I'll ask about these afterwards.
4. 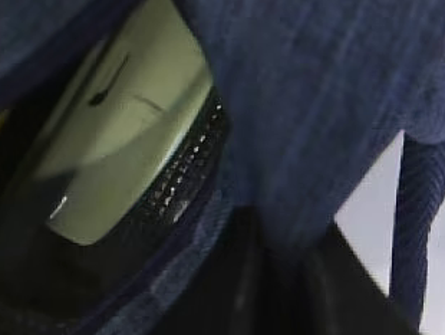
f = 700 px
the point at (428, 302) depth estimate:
31.3cm
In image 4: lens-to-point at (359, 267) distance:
9.6cm
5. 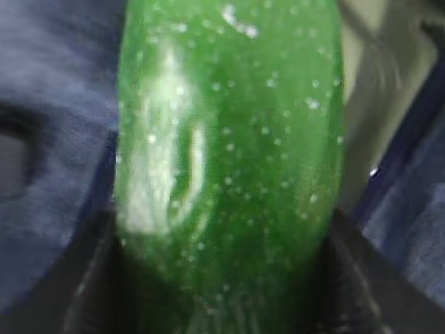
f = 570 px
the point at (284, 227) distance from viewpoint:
9.2cm
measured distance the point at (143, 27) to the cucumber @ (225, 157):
2.4cm
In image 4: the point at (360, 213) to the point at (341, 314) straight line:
22.7cm
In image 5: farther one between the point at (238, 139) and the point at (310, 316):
the point at (310, 316)
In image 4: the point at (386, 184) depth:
30.8cm
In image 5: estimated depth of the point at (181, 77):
8.5cm
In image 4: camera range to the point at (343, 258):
9.8cm
